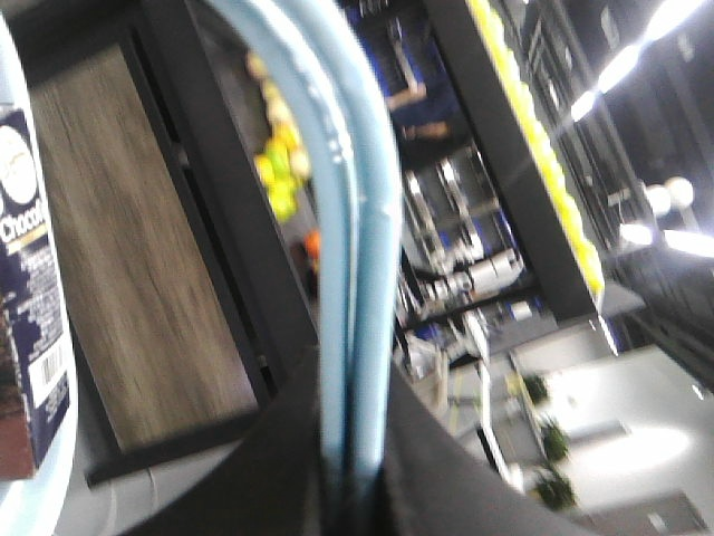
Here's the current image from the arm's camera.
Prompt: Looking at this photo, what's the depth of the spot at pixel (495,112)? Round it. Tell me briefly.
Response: The distance from the camera to the spot at pixel (495,112) is 128 cm.

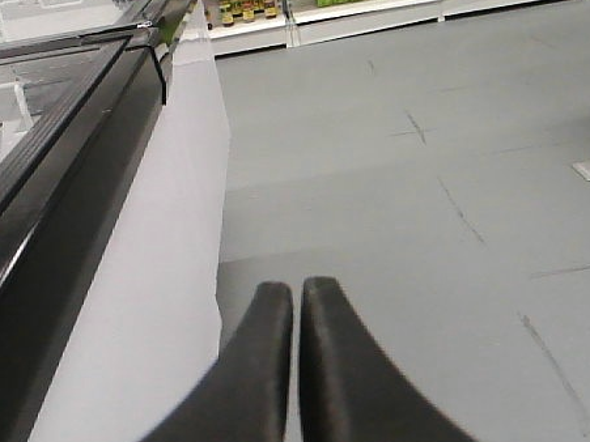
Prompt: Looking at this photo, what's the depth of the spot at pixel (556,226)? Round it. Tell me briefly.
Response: The distance from the camera to the spot at pixel (556,226) is 180 cm.

